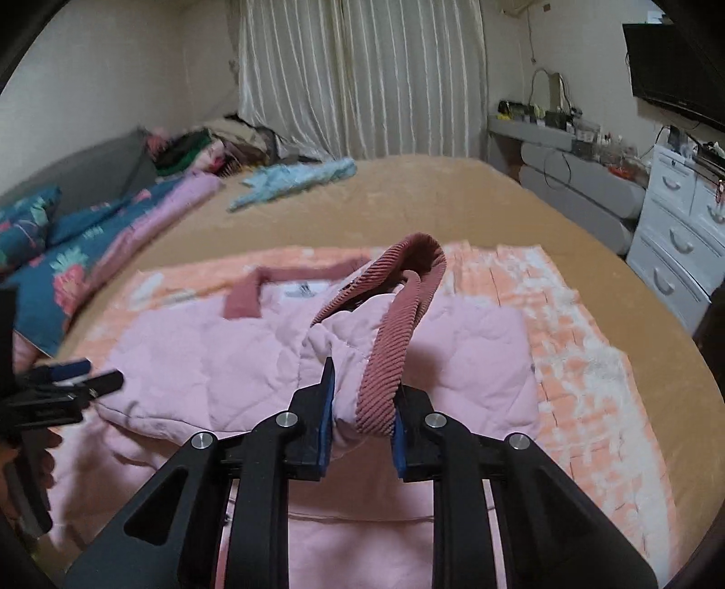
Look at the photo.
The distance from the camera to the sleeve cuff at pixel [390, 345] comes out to 105 mm.
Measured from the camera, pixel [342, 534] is 150 mm away.
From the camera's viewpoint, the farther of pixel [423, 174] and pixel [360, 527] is pixel [423, 174].
